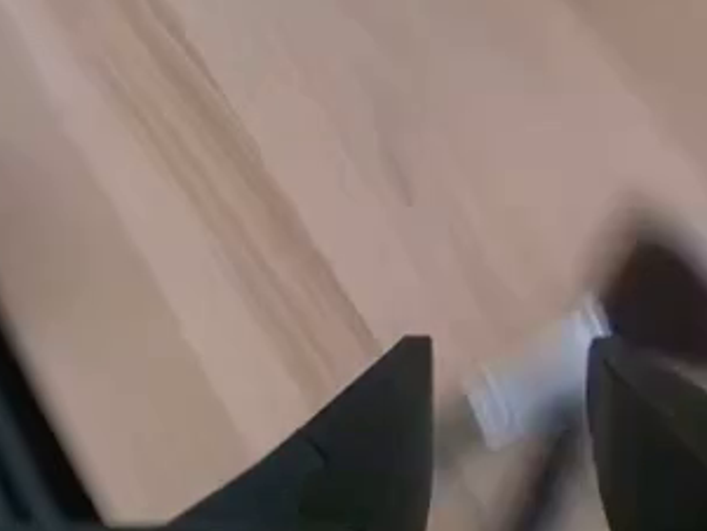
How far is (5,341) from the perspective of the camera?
24.8cm

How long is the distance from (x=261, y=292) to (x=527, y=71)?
0.323ft

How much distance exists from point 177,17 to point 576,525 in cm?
19.1

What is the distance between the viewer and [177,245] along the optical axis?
0.236 metres

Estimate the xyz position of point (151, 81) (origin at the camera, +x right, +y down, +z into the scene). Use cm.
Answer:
(-6.2, -5.8, 24.6)

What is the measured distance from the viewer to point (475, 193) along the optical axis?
21.0cm

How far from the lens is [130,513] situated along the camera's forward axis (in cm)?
22.8

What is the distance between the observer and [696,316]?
18.8 cm

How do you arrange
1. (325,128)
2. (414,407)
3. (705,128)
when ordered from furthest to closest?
(325,128) → (705,128) → (414,407)

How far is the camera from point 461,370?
204 mm

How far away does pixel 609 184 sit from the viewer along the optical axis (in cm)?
19.9

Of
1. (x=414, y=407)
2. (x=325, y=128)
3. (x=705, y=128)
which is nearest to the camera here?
(x=414, y=407)

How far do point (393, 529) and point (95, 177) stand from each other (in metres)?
0.203

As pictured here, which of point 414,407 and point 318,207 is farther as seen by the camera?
point 318,207

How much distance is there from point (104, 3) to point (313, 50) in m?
0.075

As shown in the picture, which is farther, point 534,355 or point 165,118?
point 165,118

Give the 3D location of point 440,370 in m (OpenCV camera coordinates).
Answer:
(0.024, 0.028, 0.205)

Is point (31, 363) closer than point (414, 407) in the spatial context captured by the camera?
No

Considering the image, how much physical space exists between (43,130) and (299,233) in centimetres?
9.7

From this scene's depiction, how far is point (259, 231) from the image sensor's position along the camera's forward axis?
228 millimetres

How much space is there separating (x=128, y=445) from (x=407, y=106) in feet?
0.417

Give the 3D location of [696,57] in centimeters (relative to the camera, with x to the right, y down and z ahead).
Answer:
(9.3, -5.6, 19.4)

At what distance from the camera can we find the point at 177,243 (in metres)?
0.236
